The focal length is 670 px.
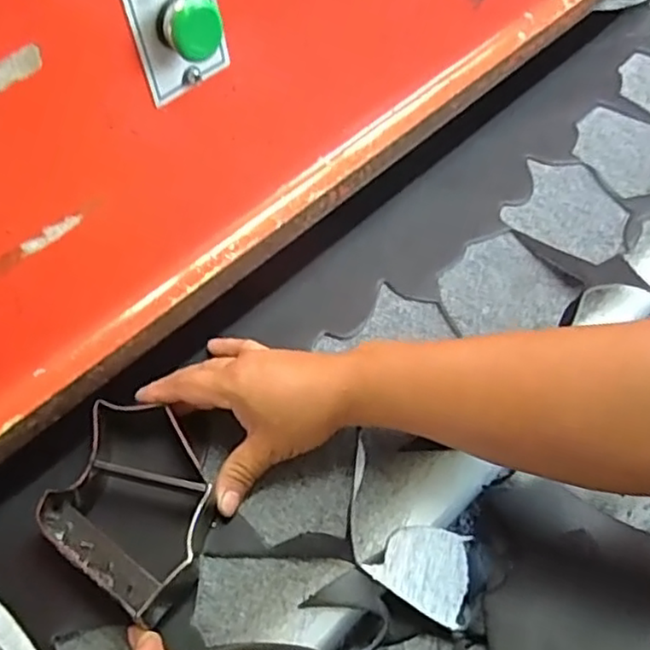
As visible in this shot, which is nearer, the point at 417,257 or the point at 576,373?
the point at 576,373

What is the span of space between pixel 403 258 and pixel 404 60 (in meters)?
0.17

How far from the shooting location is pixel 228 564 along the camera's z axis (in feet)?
1.39

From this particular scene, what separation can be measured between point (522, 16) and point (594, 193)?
0.20m

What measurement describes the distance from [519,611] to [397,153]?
0.37m

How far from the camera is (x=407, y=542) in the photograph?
1.364 feet

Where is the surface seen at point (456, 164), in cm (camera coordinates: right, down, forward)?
(12.5, -15.3, 64.9)

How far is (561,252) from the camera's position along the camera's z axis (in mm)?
558

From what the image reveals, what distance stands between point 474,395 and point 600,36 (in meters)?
0.57

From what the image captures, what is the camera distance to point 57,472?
46.3 cm

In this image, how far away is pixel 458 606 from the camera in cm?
41.7

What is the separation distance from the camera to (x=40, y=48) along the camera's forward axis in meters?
0.34

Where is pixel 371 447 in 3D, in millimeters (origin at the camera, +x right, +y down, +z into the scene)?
(32, 85, 464)

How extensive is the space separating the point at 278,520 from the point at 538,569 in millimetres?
170

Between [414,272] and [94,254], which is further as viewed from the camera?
[414,272]

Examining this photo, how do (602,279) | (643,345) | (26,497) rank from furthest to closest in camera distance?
(602,279) > (26,497) > (643,345)

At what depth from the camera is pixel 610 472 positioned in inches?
14.33

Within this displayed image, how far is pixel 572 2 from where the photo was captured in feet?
2.29

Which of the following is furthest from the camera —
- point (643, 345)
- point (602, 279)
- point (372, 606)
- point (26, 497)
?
point (602, 279)

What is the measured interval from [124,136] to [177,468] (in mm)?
232

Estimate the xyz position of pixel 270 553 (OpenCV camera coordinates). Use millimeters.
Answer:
(-35, 146, 424)

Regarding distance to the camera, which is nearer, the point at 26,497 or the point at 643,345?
the point at 643,345

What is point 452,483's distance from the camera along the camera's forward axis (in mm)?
457
